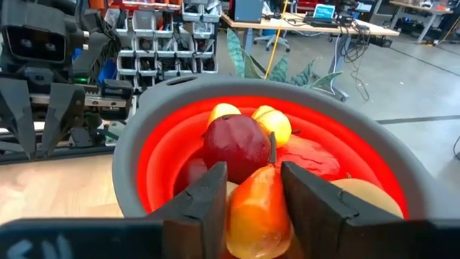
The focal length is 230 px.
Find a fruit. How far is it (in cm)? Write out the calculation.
Position in the image: (237, 144)
Edge pixels: (207, 166), (260, 127)
Apparent span = sqrt((260 - 207)^2 + (166 - 127)^2) = 66 px
Actual span: about 4.3 cm
Distance = focal length * actual span / apparent span = 230 * 4.3 / 66 = 15.0 cm
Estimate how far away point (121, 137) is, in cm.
14.2
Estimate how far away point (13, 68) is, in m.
0.23
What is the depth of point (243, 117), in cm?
15.4
